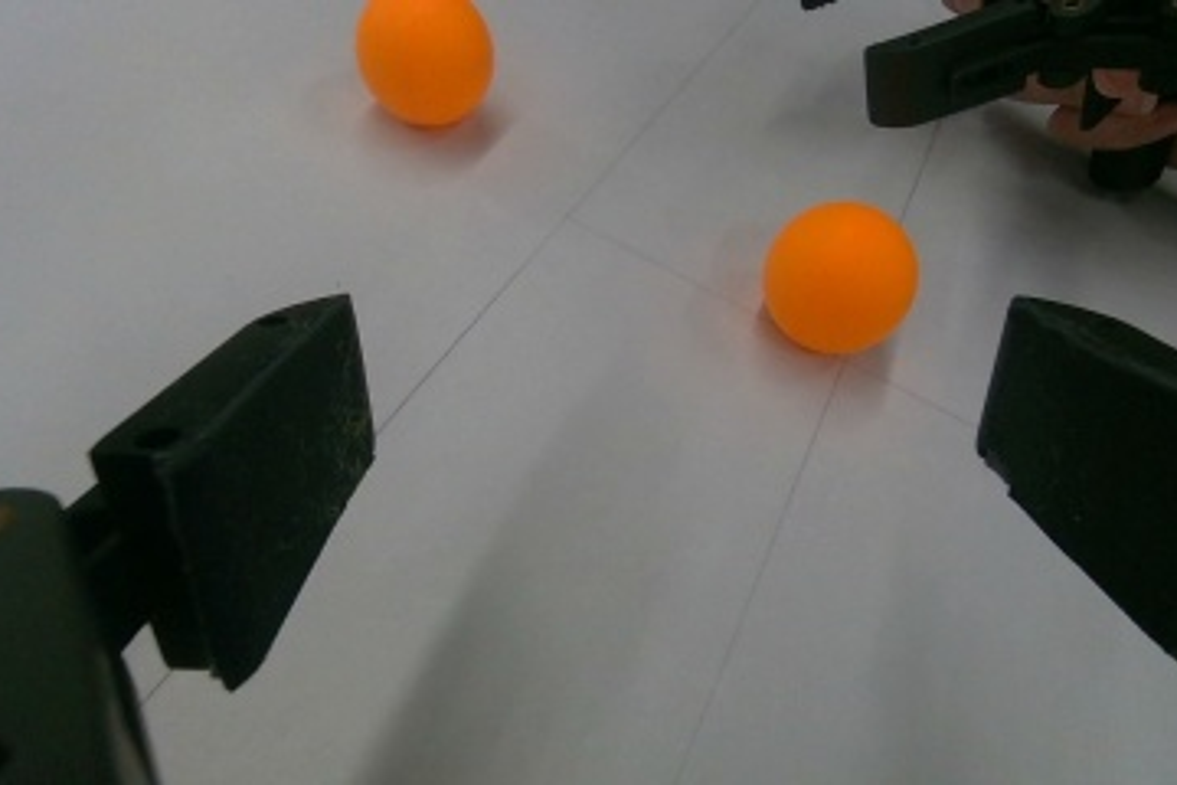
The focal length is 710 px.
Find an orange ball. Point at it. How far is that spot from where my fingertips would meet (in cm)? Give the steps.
Where the fingertips would meet: pixel (661, 361), depth ≈ 10.8 cm
Orange ball: pixel (841, 263), depth ≈ 17.5 cm
Ahead = object depth - fingertip depth = 17.5 - 10.8 = 6.7 cm
Right of the fingertips ≈ 4.8 cm
Down from the fingertips ≈ -2.7 cm
Straight-line distance = √(ahead² + right² + down²) = √(6.7² + 4.8² + (-2.7)²) = 8.7 cm
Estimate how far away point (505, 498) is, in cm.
16.0
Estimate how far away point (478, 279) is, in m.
0.19
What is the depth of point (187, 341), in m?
0.17
